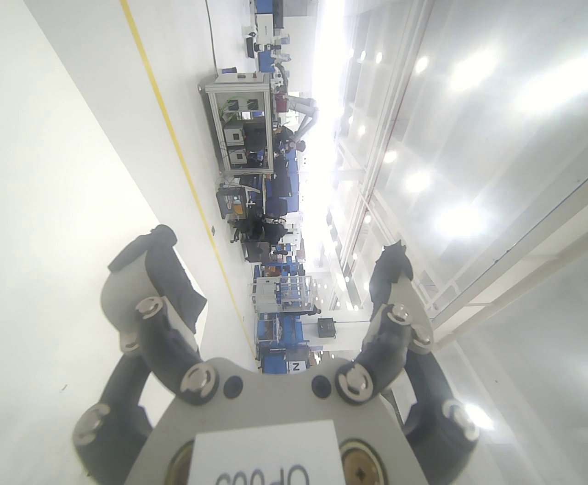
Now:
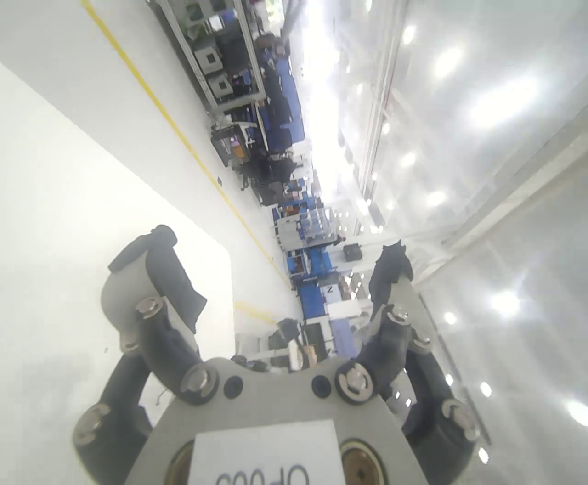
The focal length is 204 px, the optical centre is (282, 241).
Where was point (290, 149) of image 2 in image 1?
[284, 217]
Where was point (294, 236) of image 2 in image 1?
[271, 298]
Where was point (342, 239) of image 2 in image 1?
[318, 310]
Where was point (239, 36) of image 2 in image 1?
[262, 127]
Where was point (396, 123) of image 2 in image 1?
[376, 216]
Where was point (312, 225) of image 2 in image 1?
[290, 290]
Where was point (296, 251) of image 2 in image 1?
[269, 315]
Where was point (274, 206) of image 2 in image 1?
[258, 264]
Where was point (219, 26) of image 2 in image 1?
[248, 118]
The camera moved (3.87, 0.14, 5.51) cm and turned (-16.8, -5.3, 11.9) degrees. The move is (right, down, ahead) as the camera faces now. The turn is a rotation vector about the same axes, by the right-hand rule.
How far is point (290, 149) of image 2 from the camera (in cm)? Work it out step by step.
Same point in image 1: (284, 217)
Lens distortion: small
With the camera's turn undone = (284, 217) rotated by (16.8, 5.3, -11.9) degrees = (292, 150)
Parallax in x = 292 − 290 = 2 px, too small to triangulate
Depth by eye ≈ 414.9 cm
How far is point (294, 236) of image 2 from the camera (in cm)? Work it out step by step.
Same point in image 1: (271, 298)
Lens distortion: small
With the camera's turn undone = (271, 298) rotated by (16.8, 5.3, -11.9) degrees = (295, 236)
Parallax in x = 295 − 294 = 1 px, too small to triangulate
Depth by eye ≈ 631.4 cm
